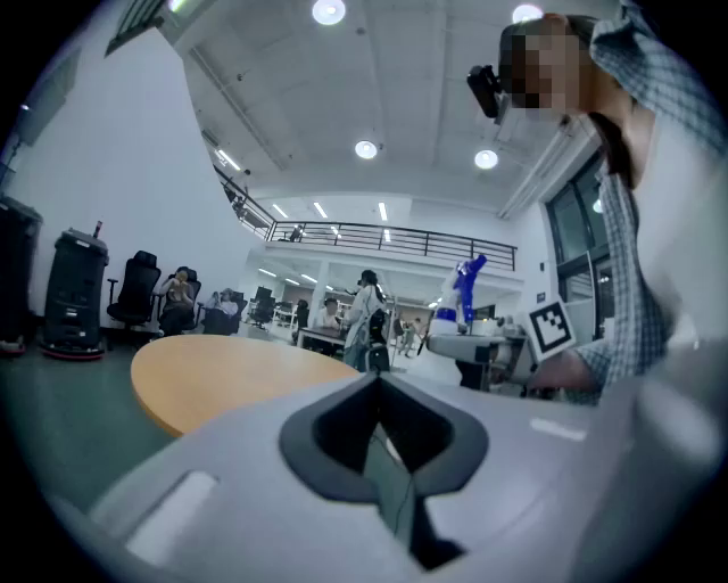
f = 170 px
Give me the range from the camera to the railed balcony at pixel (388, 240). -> roughly 4.07 metres
